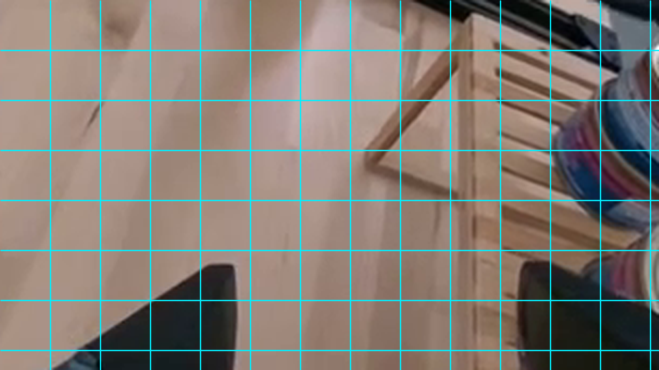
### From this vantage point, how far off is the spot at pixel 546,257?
Approximately 15.2 in.

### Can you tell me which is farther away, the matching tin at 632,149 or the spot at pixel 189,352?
Farther: the matching tin at 632,149

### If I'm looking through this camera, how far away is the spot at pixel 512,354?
13.5 in from the camera.

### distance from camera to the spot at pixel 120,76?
Approximately 21.4 in.

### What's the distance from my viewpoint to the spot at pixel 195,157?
The depth is 20.9 in.

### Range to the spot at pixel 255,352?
18.5 in.

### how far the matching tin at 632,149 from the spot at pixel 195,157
roughly 12.0 in

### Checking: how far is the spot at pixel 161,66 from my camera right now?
Somewhere near 22.2 in.

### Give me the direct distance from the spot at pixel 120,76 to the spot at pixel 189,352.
~19.5 in

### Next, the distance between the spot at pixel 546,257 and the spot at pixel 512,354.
I'd say 2.6 in.

